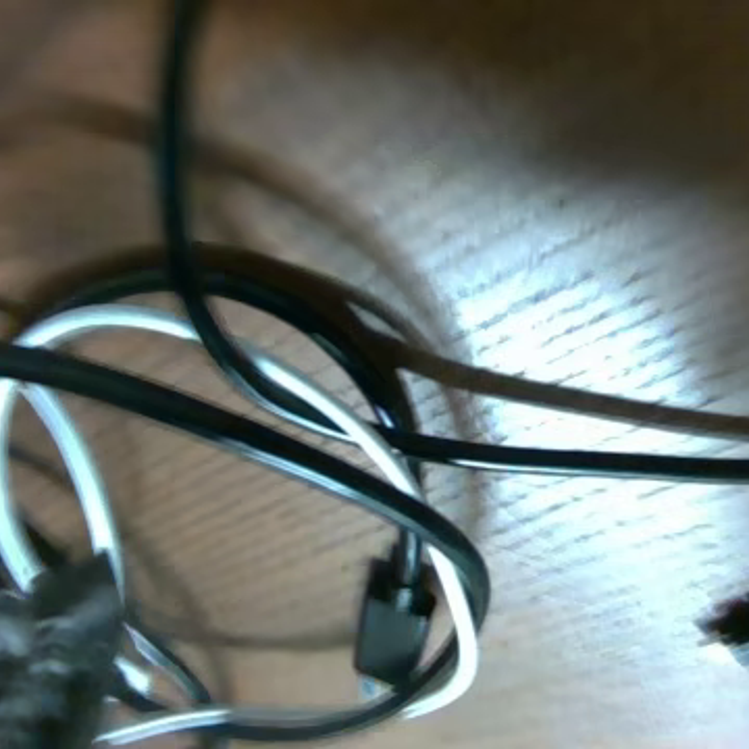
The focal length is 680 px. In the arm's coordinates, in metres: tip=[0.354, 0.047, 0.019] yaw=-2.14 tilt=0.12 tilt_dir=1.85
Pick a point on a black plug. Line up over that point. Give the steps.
Black plug: at (392, 616)
Going straight down, the gripper lands at: (449, 475)
Offset right in the image ≈ -0.011 m
Offset up in the image ≈ -0.034 m
Image right, in the arm's axes = (cos(yaw), sin(yaw)) = (cos(-2.14), sin(-2.14)) = (-0.539, -0.842)
Image up, in the arm's axes = (-sin(yaw), cos(yaw)) = (0.842, -0.539)
Move = offset right × image right + offset up × image up = -0.011 × (-0.539, -0.842) + (-0.034) × (0.842, -0.539) = (-0.023, 0.028) m
Goal = tip + move = (0.354, 0.047) + (-0.023, 0.028) = (0.331, 0.075) m
Distance to move = √((-0.023)² + 0.028²) = 0.036 m
Lined up to begin with (within 0.02 m)? 0.036 ≥ 0.02, so no
